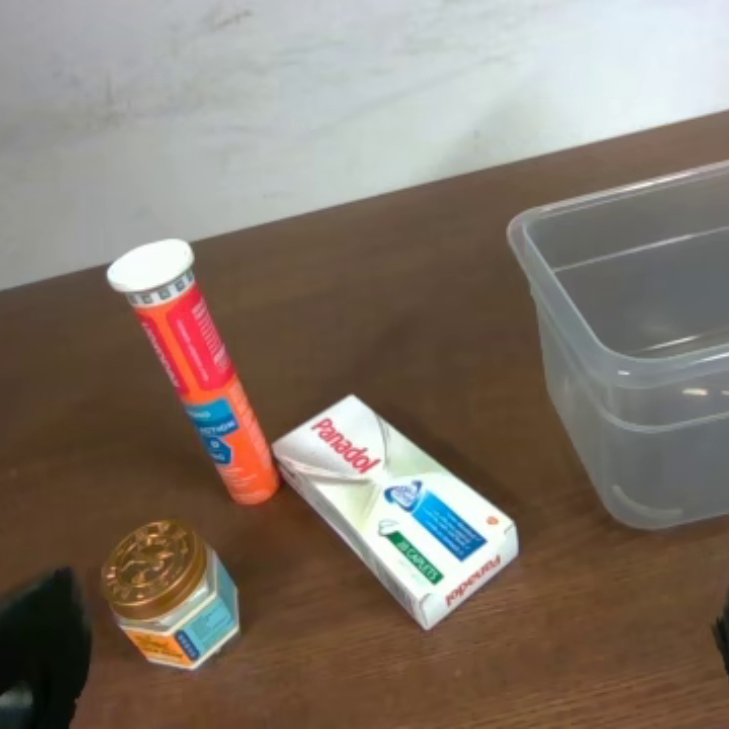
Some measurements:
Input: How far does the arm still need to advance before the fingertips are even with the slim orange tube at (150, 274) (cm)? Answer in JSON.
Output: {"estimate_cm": 17.4}
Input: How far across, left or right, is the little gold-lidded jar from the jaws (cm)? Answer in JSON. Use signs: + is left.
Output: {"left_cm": 8.9}
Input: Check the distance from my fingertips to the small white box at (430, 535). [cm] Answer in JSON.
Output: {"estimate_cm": 17.6}
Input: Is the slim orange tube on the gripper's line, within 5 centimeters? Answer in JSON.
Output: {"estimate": false}
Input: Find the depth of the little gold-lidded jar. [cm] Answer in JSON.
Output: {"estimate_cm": 24.3}
